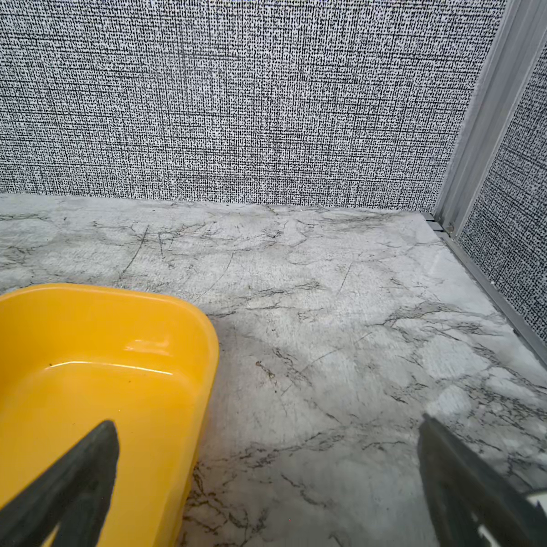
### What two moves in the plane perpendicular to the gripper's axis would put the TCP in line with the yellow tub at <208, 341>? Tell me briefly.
You'd move 3.8 centimeters left and 3.1 centimeters down.

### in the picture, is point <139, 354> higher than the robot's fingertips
Yes.

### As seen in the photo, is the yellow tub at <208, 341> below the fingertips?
No.

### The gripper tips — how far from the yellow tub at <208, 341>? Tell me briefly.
9.5 centimeters.

